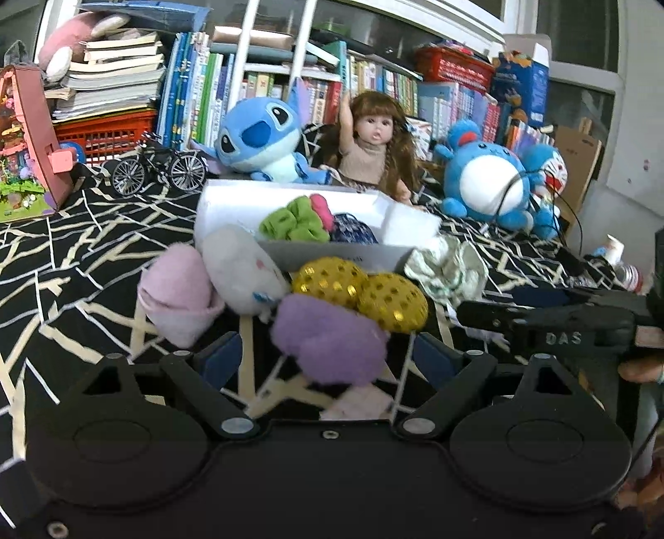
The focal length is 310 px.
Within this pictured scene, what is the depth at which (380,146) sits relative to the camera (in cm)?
54.2

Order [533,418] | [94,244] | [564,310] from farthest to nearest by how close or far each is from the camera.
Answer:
[94,244], [564,310], [533,418]

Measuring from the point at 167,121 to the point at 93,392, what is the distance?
54.5 centimetres

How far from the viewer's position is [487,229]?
1.791 feet

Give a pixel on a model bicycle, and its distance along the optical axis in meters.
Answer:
(160, 170), 0.461 meters

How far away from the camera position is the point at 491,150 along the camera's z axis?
580 mm

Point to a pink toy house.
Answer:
[29,145]

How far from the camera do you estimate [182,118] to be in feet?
1.544

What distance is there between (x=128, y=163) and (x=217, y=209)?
0.204m

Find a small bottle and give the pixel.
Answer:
(628, 277)

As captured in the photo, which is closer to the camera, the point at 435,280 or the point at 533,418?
the point at 533,418

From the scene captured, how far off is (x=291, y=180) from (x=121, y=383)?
46.5 cm

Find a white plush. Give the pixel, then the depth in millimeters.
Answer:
(245, 269), 202 millimeters

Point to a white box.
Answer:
(332,253)

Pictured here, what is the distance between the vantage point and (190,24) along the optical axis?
0.382m

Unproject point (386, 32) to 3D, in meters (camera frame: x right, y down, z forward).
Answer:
(0.176, -0.711, 0.755)

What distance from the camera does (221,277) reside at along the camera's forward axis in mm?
198

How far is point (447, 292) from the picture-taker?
0.292m

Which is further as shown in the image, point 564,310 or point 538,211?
point 538,211

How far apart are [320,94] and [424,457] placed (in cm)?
65.3

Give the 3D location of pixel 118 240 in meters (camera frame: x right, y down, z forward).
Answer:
(-0.241, -0.024, 0.292)

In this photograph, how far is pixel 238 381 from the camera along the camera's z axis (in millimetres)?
177

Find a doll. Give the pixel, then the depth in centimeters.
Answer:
(374,145), 53.7 centimeters
